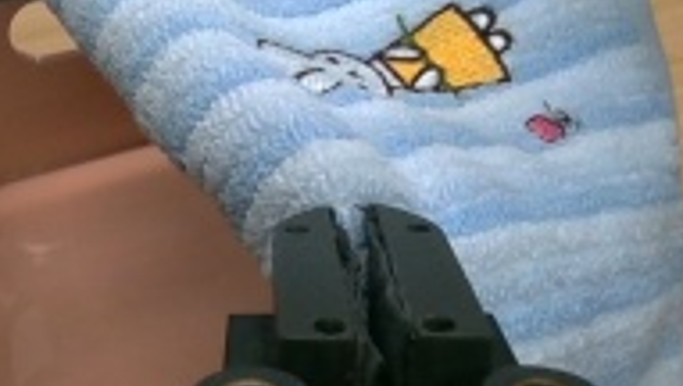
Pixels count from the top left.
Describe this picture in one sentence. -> A black gripper is in front of a blue striped fluffy cloth decorated with a cartoon animal in yellow clothes and a small pink bug-like figure, with a pinkish-brown surface to the left.
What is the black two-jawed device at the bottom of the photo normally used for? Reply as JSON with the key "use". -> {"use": "gripping and holding objects"}
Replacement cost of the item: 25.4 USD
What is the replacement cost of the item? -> The replacement cost is 25.4 USD.
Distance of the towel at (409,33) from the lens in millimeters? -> Around 178 mm
